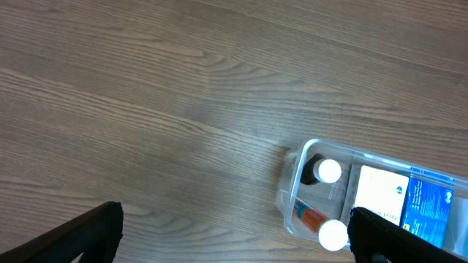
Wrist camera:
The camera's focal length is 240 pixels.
**Question:** The white cap at pixel [327, 168] narrower than 63 mm? Return a boolean.
**Answer:** True

**Question:** Which lateral direction should the white cap at pixel [327, 168] be displaced in so that it is horizontally centred in the frame, the camera remaining stationary?
**Answer:** left

